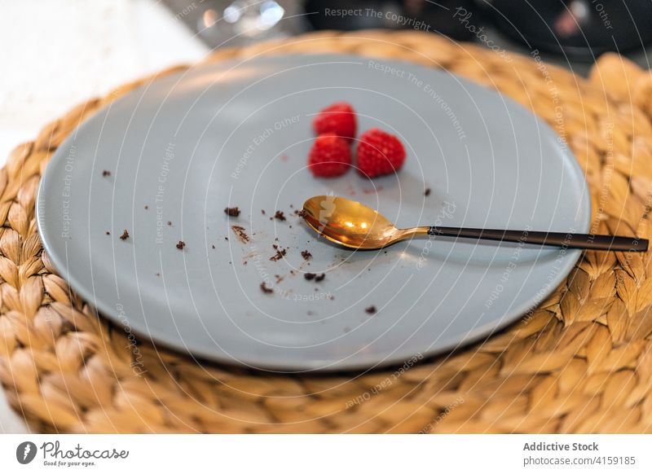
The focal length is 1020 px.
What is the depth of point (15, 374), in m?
0.41
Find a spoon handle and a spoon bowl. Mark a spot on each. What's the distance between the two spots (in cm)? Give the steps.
Spoon handle: pixel (548, 239), depth ≈ 42.7 cm
Spoon bowl: pixel (348, 222), depth ≈ 44.9 cm
Offset in the image plane ≈ 8.3 cm
Depth offset = 44.9 − 42.7 = 2.2 cm
Total distance = √(offset in the image plane² + depth offset²) = √(8.3² + 2.2²) = 8.6 cm
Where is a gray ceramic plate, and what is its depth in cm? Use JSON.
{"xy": [270, 173], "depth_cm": 48.6}
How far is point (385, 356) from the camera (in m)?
0.39
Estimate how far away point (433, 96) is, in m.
0.52
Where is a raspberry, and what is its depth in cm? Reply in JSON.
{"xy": [379, 153], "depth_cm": 47.9}
